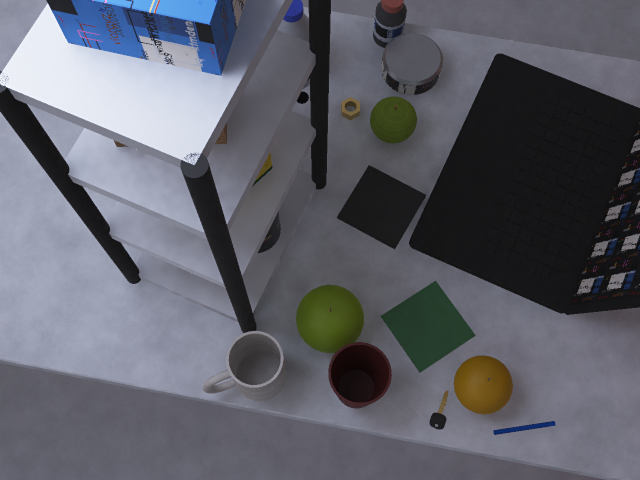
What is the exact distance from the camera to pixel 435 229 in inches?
42.21

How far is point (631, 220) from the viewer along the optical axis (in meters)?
1.009

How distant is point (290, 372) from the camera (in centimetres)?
101.9

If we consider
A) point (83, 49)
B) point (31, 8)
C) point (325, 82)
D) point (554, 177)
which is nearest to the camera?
point (83, 49)

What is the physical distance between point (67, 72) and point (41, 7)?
2.209ft

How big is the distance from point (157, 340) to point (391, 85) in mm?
477

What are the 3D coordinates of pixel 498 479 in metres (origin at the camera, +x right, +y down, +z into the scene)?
(0.388, 0.521, 1.765)

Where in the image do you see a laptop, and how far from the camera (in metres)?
(542, 192), 1.091 metres

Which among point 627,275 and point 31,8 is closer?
point 627,275

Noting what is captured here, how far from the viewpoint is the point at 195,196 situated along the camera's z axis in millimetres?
612

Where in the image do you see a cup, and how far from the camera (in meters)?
(359, 374), 1.014 meters

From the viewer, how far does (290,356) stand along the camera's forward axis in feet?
3.366

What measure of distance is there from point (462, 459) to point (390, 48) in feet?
3.309

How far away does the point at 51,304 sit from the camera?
3.439 feet

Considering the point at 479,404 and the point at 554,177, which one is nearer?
the point at 479,404

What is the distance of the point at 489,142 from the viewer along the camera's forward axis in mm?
1116

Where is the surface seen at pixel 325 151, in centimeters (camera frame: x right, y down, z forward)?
(0.7, -10.9, 100.2)

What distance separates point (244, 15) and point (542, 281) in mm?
592

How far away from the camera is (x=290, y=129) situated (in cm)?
94.1
